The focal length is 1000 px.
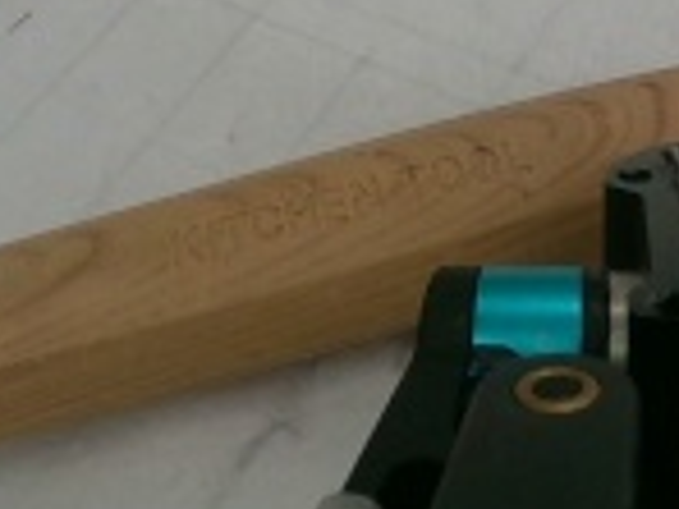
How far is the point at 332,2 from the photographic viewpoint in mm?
148

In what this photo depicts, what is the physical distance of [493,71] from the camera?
13.4 centimetres

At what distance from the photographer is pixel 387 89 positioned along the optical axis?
0.451ft

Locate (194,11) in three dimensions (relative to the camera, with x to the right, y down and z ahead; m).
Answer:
(-0.020, -0.036, 0.153)

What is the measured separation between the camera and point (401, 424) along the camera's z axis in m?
0.074

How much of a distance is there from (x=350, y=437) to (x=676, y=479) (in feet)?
0.161

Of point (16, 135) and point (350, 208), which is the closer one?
point (350, 208)

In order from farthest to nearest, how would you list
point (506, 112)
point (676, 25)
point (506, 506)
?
point (676, 25), point (506, 112), point (506, 506)

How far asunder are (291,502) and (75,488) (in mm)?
25

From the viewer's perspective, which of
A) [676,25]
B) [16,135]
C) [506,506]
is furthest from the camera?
[16,135]

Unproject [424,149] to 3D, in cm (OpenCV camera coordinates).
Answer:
(1.0, -1.2, 11.4)

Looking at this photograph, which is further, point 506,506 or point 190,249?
point 190,249

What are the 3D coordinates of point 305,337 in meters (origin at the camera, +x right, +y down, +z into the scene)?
(-0.003, 0.009, 0.115)

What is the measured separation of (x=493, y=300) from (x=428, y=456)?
0.016 m

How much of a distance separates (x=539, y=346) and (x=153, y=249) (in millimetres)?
51

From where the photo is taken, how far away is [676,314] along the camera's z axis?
7.1 centimetres

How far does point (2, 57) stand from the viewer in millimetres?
159

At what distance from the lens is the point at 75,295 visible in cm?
11.5

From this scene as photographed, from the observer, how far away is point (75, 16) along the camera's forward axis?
0.522 feet

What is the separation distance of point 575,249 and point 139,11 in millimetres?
85

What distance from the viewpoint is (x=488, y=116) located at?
0.344 ft

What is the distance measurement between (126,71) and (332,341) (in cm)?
5.8
